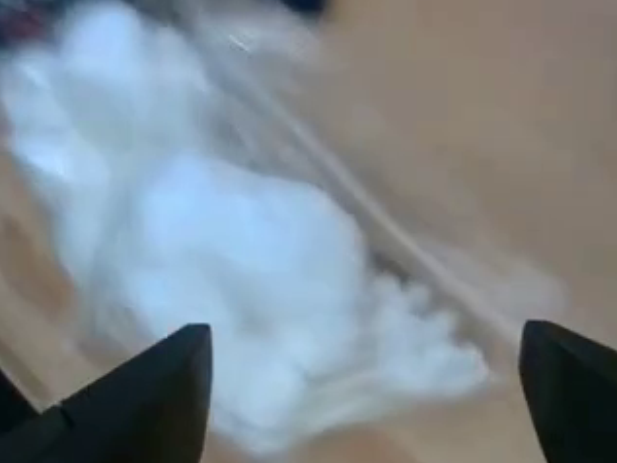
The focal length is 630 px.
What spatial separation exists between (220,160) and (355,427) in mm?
83

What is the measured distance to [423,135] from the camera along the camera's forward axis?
5.46 inches

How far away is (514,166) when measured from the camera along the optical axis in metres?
0.13

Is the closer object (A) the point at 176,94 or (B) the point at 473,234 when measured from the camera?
(B) the point at 473,234

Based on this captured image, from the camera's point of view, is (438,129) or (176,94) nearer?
(438,129)

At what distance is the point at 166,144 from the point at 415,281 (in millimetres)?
69

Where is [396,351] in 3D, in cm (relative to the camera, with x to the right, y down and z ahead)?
(1.9, 2.6, 13.7)

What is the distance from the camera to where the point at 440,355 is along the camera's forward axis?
13.7 cm

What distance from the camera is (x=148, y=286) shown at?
0.482 ft

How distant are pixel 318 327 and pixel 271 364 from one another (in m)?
0.01

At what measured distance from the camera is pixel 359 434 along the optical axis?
0.17m

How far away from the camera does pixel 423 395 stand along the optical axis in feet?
0.46

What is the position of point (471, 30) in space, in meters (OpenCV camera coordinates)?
(0.032, -0.040, 0.126)

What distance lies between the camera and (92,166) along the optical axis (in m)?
0.17

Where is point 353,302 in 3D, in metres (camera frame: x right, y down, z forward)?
(0.010, 0.015, 0.134)

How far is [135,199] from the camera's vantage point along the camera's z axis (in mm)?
152

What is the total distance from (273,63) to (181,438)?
100mm

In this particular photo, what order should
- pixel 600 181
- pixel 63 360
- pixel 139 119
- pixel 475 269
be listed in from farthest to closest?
pixel 63 360
pixel 139 119
pixel 475 269
pixel 600 181

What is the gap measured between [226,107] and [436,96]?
5.6 centimetres

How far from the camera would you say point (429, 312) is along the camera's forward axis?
0.14 metres

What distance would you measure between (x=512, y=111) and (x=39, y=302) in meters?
0.22

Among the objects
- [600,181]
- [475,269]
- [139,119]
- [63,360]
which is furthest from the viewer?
[63,360]

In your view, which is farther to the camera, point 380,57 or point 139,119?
point 139,119
